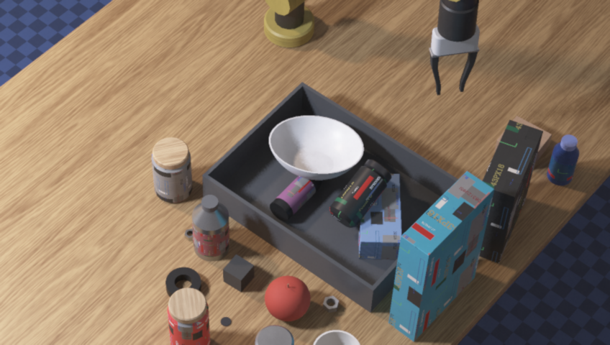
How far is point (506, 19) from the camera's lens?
3041 mm

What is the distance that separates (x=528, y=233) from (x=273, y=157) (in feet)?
1.685

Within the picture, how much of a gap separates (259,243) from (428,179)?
349 millimetres

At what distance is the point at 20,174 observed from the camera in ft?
9.052

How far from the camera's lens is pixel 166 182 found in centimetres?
267.2

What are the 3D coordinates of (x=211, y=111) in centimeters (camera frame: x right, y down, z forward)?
(-18.8, -12.2, 286.6)

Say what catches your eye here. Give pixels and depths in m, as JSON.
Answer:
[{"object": "jar", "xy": [360, 193], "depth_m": 2.628}]

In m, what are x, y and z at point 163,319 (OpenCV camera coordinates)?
(-0.254, 0.265, 2.573)

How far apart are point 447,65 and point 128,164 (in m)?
0.692

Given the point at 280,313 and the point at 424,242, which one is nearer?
the point at 424,242

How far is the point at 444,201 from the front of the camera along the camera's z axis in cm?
240.4

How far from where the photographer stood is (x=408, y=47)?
2.985 meters

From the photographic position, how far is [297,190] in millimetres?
2695

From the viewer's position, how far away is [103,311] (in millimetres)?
2579

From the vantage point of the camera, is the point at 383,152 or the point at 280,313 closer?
the point at 280,313

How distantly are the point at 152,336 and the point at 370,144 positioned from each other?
58.1cm

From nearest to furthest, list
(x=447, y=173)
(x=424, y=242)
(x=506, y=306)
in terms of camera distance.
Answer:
(x=424, y=242)
(x=447, y=173)
(x=506, y=306)

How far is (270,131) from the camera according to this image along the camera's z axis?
2805 millimetres
